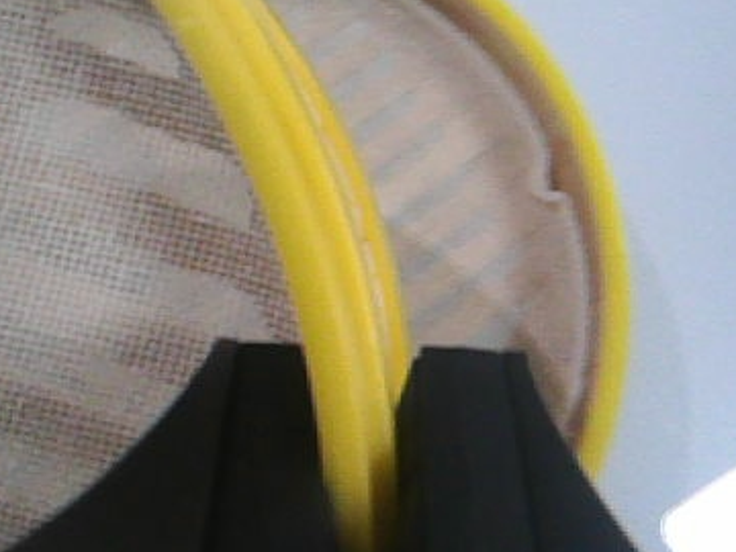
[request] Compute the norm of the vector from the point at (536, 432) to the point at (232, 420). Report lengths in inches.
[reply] 1.2 inches.
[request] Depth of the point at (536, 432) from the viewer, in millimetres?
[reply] 101 millimetres.
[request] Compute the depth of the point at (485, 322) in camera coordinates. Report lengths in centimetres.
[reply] 26.7 centimetres.
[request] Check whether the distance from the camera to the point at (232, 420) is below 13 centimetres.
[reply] Yes.
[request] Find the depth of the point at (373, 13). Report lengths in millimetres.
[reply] 281 millimetres.
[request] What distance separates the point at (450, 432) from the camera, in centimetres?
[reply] 9.9 centimetres.
